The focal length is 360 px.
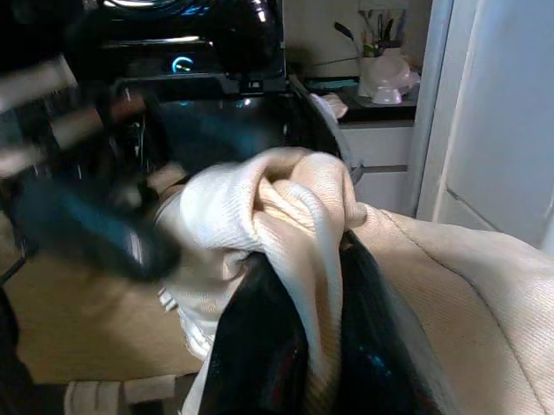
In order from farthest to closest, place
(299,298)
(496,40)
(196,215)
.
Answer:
(496,40) → (196,215) → (299,298)

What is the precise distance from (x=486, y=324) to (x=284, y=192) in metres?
0.067

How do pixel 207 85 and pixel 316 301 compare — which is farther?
pixel 207 85

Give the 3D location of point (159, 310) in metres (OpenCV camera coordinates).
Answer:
(-0.148, 0.129, 0.449)

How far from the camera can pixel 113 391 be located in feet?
1.726

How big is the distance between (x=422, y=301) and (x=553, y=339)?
0.098ft

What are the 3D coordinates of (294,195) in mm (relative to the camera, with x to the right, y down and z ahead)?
(4, -3, 77)

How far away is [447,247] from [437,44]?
0.805 ft

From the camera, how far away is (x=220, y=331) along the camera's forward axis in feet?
0.198

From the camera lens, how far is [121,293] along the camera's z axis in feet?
1.472

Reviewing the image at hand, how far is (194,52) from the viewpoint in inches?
26.05

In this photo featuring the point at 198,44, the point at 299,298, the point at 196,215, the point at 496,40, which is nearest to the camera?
the point at 299,298

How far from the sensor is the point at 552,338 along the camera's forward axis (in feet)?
0.284

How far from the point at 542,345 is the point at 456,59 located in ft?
0.812

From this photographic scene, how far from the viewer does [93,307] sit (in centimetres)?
46.2

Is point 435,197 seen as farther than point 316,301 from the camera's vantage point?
Yes

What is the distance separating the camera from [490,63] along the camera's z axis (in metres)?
0.241

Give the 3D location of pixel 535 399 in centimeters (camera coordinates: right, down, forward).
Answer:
(6.0, 4.5, 8.4)

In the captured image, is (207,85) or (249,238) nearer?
(249,238)

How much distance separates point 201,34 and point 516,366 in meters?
0.685

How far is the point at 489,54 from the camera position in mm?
241

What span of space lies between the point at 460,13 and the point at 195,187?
0.885ft

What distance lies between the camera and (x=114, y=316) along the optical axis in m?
0.464
